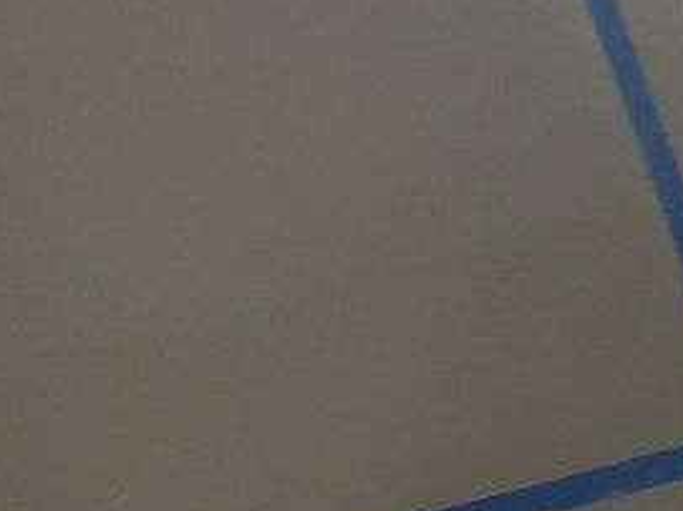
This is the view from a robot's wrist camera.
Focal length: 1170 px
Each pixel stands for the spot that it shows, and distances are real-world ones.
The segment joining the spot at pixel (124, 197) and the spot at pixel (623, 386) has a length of 167 mm.
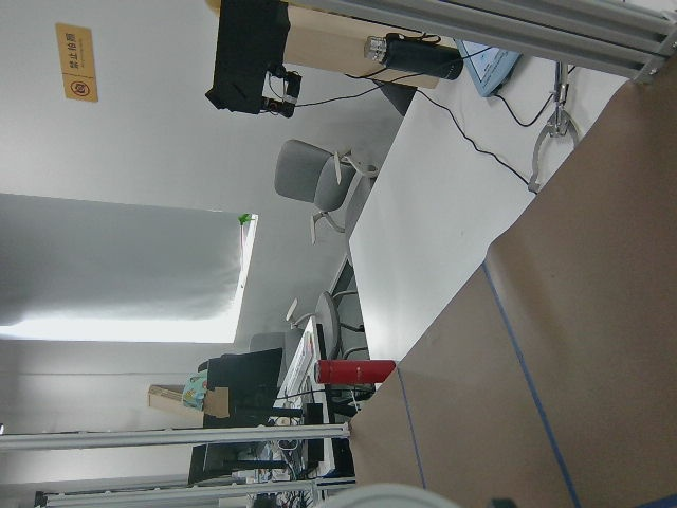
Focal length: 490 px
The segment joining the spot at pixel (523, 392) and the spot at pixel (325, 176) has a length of 2090 mm.
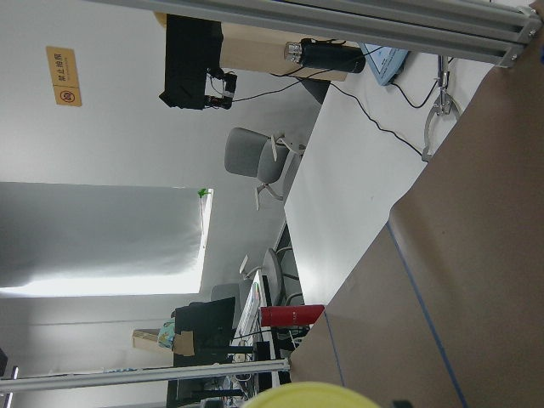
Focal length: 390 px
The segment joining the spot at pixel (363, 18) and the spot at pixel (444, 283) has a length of 426 mm.
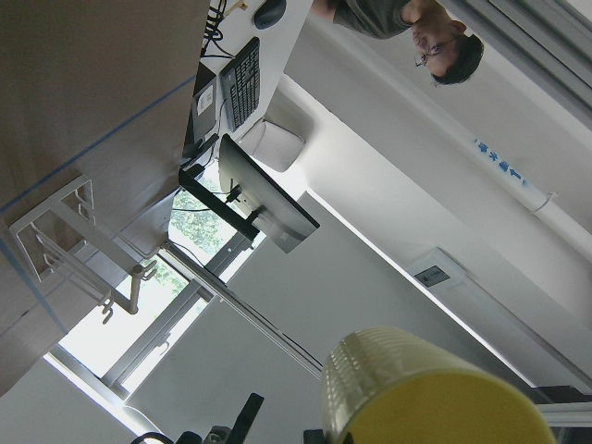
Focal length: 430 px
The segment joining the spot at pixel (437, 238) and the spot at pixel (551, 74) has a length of 2207 mm.
